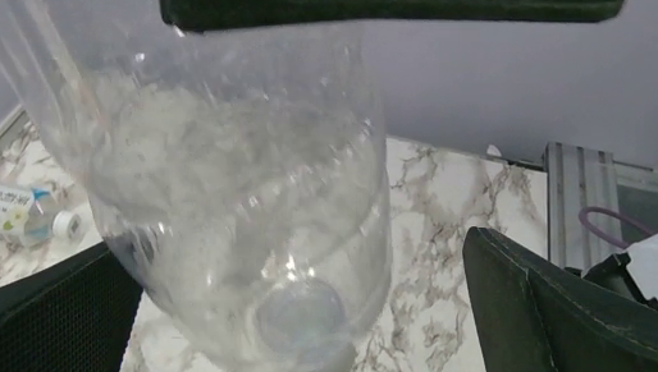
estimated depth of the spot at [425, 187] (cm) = 72.5
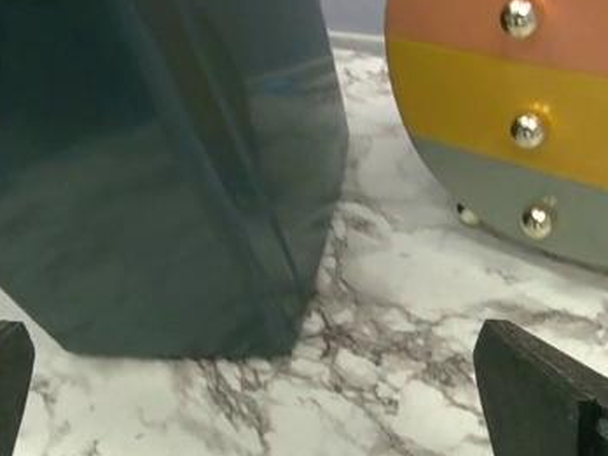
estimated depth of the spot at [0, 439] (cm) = 13.1
